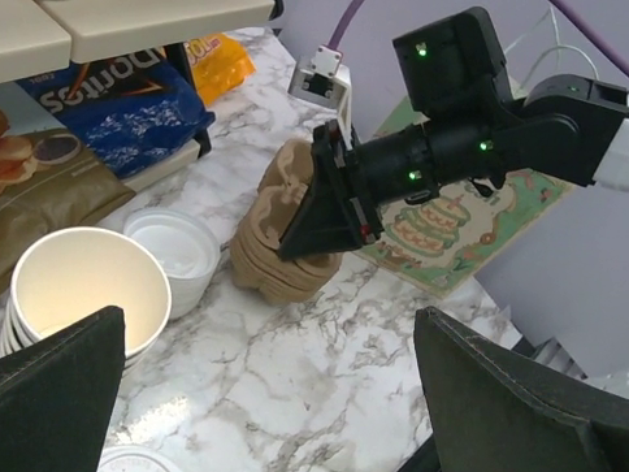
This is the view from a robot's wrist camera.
Between the surface at (40, 91) and the surface at (565, 221), the lens is nearest to the surface at (40, 91).
The 3D distance between the surface at (590, 418) and the surface at (155, 157) comes to 0.53 m.
The camera sees the surface at (122, 437) at a depth of 0.41 m.
